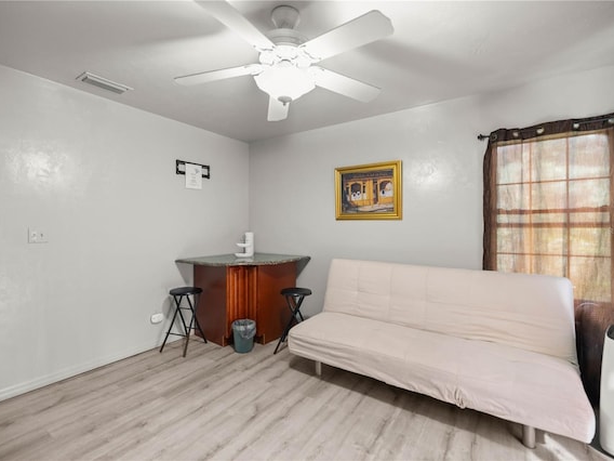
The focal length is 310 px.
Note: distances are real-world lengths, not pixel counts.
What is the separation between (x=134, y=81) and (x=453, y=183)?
2.78m

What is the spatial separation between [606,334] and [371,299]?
1.52 m

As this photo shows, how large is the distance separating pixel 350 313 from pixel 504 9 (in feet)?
7.76

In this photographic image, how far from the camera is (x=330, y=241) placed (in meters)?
3.56

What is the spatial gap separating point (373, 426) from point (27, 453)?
1980 mm

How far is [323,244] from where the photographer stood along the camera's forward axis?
3.60 meters

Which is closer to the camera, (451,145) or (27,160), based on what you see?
(27,160)

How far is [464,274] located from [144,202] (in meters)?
2.96

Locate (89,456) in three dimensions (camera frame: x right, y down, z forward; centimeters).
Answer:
(-119, 123, 169)

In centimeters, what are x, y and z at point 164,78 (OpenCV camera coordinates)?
(-108, -115, 236)

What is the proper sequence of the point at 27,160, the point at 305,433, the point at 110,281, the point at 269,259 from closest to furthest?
1. the point at 305,433
2. the point at 27,160
3. the point at 110,281
4. the point at 269,259

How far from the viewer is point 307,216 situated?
3722mm

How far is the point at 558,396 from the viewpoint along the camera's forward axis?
1649 millimetres

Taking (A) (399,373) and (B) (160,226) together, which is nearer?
(A) (399,373)

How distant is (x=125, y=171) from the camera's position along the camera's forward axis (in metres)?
2.90

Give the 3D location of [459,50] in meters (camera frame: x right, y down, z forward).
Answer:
(0.97, -1.15, 2.03)

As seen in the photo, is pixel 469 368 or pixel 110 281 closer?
pixel 469 368

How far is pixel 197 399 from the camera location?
2.25m

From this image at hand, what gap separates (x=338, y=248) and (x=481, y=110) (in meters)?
1.84

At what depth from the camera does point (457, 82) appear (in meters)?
2.49

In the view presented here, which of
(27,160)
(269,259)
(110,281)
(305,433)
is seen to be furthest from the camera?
(269,259)

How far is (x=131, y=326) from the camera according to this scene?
2.96 m

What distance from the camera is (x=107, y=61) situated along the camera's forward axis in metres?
2.11
